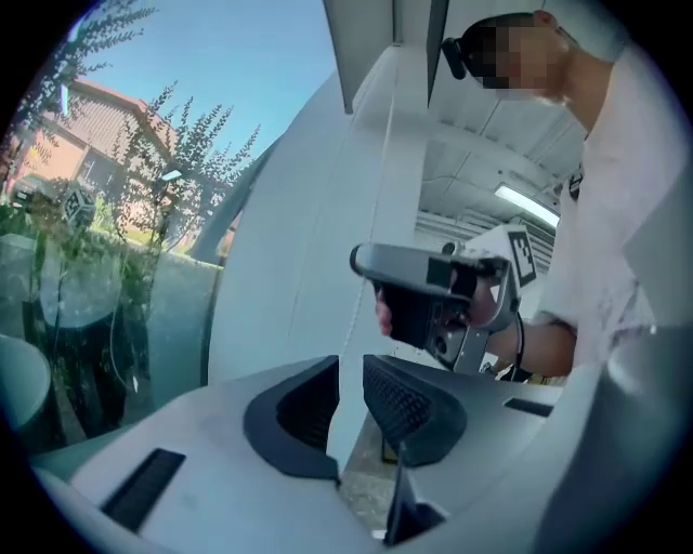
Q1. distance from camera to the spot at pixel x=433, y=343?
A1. approximately 14.6 cm

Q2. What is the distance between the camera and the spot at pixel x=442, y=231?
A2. approximately 235.1 cm

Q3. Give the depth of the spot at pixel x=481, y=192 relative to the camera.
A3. approximately 164.4 cm

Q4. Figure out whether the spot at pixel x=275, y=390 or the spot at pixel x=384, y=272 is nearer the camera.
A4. the spot at pixel x=275, y=390

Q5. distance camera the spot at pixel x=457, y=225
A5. approximately 205.5 cm

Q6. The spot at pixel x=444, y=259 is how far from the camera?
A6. approximately 11.2 cm

